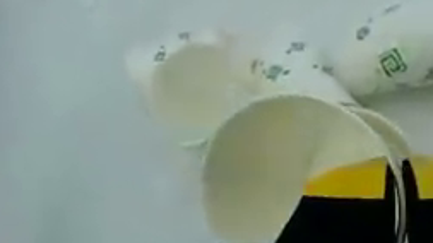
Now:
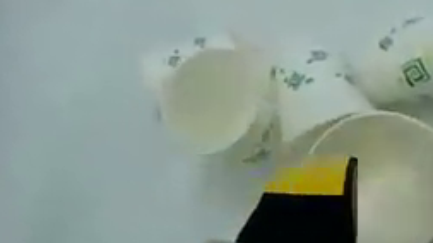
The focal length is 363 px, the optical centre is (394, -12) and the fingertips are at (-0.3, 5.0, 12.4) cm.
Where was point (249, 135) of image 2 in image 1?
[229, 128]
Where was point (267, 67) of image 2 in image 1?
[248, 60]
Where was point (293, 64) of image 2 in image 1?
[273, 56]
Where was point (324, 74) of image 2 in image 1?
[301, 65]
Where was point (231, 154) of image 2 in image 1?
[213, 148]
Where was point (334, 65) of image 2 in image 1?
[312, 57]
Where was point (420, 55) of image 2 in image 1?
[396, 45]
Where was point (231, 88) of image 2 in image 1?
[213, 81]
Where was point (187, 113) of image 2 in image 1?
[172, 108]
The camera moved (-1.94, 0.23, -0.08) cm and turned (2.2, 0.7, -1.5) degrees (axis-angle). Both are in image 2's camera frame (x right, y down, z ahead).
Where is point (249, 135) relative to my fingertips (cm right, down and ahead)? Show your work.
In image 1: (229, 128)
Lens distortion: too large to triangulate
Depth by eye ≈ 18.8 cm
Right of the camera ≈ -8.5 cm
Down from the camera ≈ 8.6 cm
Offset = (right, down, depth) - fingertips = (-8.5, 8.6, 18.8) - (-0.3, 5.0, 12.4) = (-8.2, 3.6, 6.4) cm
Is that point where the fingertips would close? no
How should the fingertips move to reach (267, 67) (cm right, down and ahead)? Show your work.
In image 1: (248, 60)
Lens distortion: too large to triangulate
Depth by eye ≈ 23.5 cm
Right of the camera ≈ -8.7 cm
Down from the camera ≈ 5.4 cm
Offset = (right, down, depth) - fingertips = (-8.7, 5.4, 23.5) - (-0.3, 5.0, 12.4) = (-8.4, 0.4, 11.1) cm
Is that point where the fingertips would close? no
